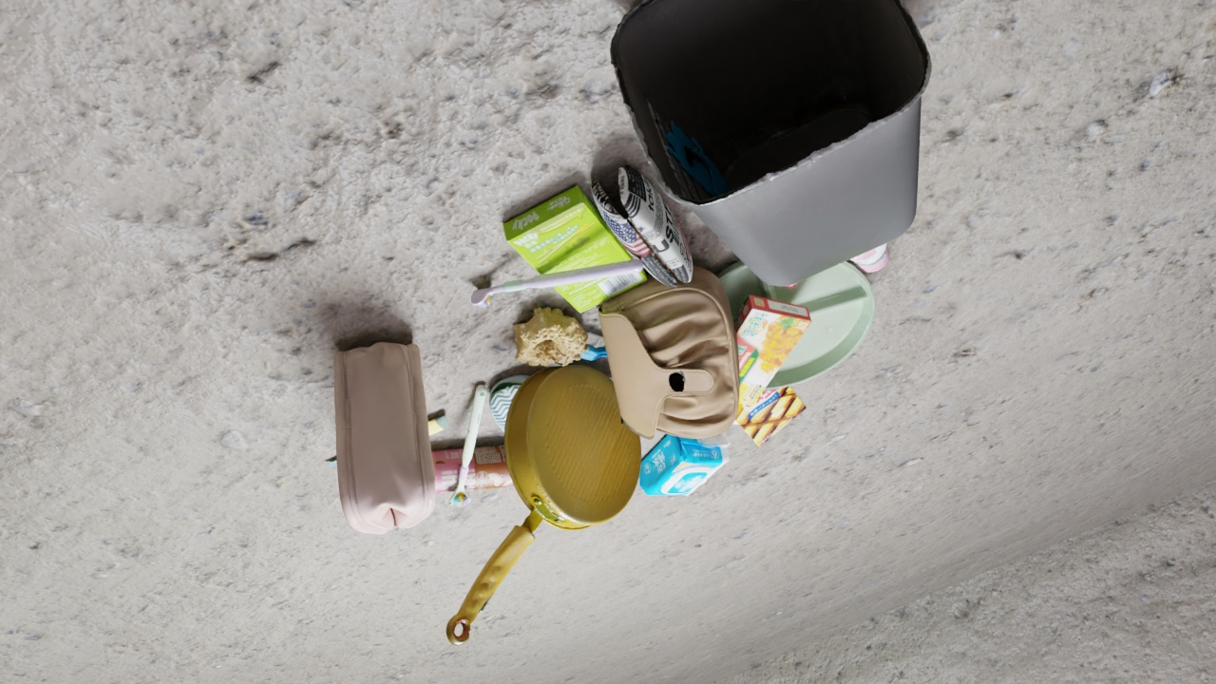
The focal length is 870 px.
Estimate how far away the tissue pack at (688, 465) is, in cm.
131.7
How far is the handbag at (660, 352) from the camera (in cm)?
97.2
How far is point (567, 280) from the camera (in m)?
0.853
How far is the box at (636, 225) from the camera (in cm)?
85.0
